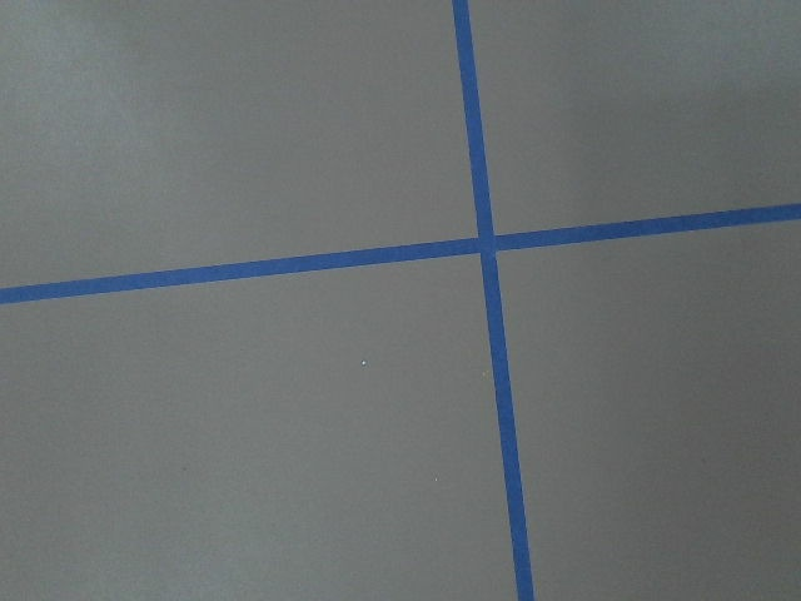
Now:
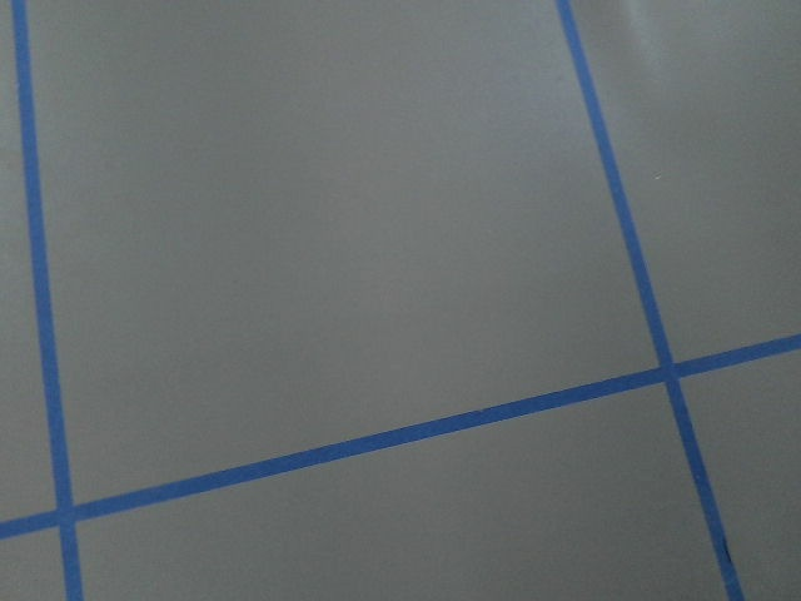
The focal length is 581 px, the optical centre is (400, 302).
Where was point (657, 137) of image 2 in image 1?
out of view
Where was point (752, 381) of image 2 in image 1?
out of view
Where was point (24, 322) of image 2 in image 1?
[438, 55]
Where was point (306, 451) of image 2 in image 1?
[718, 214]
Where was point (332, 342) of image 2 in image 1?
[754, 106]
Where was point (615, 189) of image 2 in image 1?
out of view
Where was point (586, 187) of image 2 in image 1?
out of view
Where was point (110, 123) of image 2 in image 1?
out of view
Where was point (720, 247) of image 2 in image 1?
out of view
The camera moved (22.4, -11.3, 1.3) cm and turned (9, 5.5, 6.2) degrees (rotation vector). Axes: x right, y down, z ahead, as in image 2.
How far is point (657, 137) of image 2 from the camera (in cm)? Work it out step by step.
Match in image 1: out of view, so can't triangulate
Depth ≈ 43.0 cm
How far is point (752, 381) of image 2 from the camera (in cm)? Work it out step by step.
Match in image 1: out of view, so can't triangulate
Depth ≈ 40.1 cm
